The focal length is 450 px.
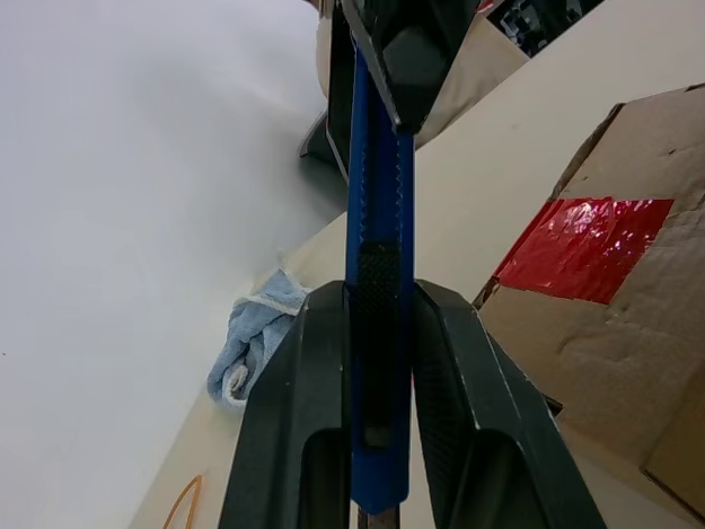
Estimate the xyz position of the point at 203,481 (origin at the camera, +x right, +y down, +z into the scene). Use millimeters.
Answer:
(-163, 238, 481)

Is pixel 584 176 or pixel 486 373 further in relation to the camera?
pixel 584 176

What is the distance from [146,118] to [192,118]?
8.0 centimetres

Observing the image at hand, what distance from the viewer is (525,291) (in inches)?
7.45

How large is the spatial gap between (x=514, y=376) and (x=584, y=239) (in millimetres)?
135

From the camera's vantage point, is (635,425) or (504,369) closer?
(504,369)

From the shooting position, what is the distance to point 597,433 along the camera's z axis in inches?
4.93

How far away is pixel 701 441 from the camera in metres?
0.10

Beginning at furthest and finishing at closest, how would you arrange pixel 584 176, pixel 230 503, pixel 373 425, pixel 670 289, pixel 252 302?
pixel 252 302 > pixel 584 176 > pixel 670 289 > pixel 373 425 > pixel 230 503

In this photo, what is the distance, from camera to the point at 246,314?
0.49m

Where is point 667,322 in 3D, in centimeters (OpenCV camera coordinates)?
(9.3, 1.7, 13.0)

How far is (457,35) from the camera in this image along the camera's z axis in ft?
0.29

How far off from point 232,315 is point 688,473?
46.2 cm

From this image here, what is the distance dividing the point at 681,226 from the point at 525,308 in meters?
0.06

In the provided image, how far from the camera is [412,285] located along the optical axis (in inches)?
3.40

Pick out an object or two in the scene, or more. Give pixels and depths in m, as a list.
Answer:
- box [654,333]: 0.131 m
- blue cutter [379,278]: 0.088 m

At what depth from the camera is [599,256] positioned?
0.17 meters

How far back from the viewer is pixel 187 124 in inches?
32.43
